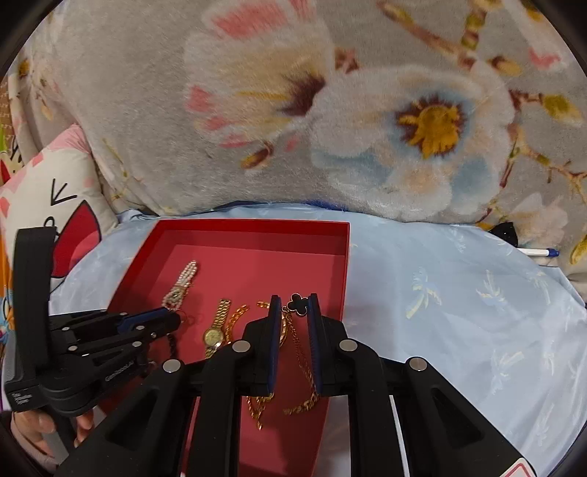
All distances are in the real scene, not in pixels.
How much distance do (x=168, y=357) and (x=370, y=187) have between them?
292mm

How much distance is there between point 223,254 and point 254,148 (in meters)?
0.131

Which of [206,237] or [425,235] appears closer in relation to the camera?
[425,235]

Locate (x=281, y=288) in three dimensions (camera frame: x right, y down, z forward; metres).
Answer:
(-0.014, 0.042, 0.224)

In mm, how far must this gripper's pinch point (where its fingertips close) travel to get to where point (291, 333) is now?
76

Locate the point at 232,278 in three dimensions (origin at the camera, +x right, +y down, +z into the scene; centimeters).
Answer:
(-6.9, 3.5, 24.1)

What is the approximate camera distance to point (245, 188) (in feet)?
1.005

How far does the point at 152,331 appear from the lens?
144mm

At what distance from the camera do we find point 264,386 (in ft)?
0.214

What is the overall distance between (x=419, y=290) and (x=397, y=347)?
6.0cm

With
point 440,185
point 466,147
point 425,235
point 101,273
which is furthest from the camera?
point 101,273

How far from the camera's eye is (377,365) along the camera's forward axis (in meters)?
0.067

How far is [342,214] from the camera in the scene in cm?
28.1

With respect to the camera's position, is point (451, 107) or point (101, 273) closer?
point (451, 107)

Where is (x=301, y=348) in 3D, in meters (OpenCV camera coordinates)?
(0.006, 0.088, 0.183)

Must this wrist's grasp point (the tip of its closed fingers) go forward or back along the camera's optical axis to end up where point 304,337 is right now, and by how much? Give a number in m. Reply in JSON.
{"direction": "forward", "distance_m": 0.059}

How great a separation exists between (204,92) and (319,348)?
25.2 centimetres

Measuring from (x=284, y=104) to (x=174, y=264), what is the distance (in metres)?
0.234

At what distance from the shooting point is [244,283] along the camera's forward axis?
234 mm

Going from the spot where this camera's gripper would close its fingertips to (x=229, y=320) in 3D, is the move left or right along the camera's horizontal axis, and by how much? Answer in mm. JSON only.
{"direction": "left", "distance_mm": 65}

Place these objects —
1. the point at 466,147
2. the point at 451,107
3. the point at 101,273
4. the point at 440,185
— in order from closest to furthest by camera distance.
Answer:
the point at 451,107
the point at 466,147
the point at 440,185
the point at 101,273

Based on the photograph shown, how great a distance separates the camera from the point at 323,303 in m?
0.207

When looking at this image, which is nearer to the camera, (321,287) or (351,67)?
(351,67)

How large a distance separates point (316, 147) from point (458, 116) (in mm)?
151

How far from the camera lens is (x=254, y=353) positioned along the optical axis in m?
0.077

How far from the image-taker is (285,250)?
251 millimetres

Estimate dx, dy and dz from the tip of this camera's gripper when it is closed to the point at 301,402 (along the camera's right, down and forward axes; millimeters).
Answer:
(4, 90, 23)
